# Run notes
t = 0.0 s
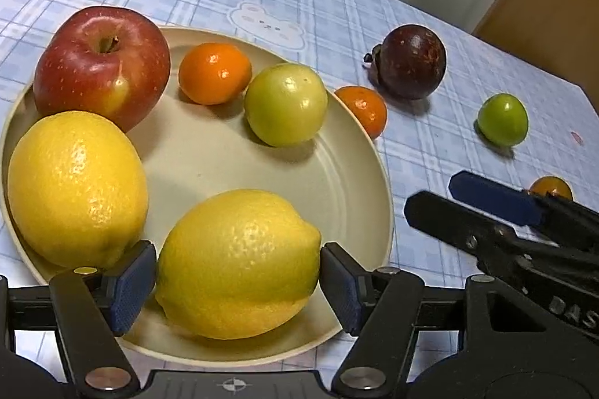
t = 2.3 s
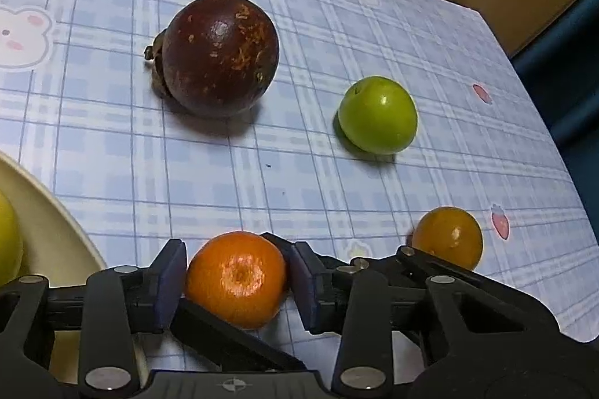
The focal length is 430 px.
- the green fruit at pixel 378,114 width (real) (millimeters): 49
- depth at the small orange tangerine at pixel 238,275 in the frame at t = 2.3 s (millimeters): 139
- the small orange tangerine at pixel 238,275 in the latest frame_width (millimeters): 34
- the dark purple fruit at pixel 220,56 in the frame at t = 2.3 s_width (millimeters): 54
